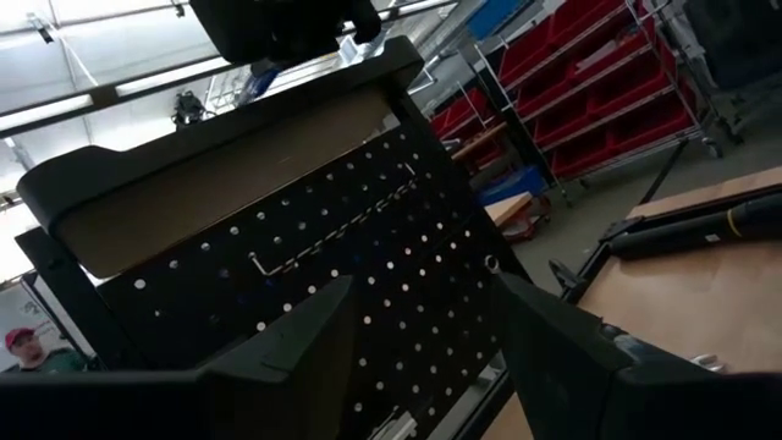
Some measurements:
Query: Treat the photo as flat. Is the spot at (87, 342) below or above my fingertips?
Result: below
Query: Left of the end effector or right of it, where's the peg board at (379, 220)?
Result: left
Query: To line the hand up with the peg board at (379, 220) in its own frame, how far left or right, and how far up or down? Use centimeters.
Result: 3 cm to the left, 11 cm down
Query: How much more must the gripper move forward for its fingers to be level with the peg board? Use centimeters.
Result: approximately 36 cm
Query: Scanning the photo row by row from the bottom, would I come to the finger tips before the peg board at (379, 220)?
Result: yes
